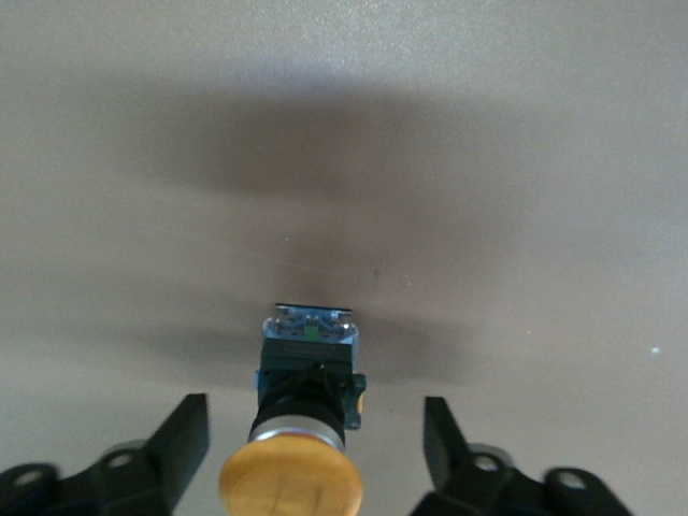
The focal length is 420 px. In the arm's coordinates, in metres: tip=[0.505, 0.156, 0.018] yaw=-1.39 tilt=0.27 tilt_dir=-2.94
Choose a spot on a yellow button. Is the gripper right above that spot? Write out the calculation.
Yellow button: at (287, 473)
Going straight down, the gripper lands at: (321, 370)
Gap right in the picture ≈ -0.005 m
Gap up in the picture ≈ 0.028 m (measured parallel to the ground, though from here the point appears below the landing spot)
Picture right, in the arm's axes = (cos(yaw), sin(yaw)) = (cos(-1.39), sin(-1.39)) = (0.180, -0.984)
Picture up, in the arm's axes = (-sin(yaw), cos(yaw)) = (0.984, 0.180)
Move = gap right * picture right + gap up * picture up = -0.005 * (0.180, -0.984) + 0.028 * (0.984, 0.180) = (0.027, 0.010) m
Target = tip + move = (0.505, 0.156) + (0.027, 0.010) = (0.532, 0.166) m
Length of the move = sqrt(0.027^2 + 0.010^2) = 0.029 m
Lined up (within 0.02 m)? 0.029 >= 0.02, so no
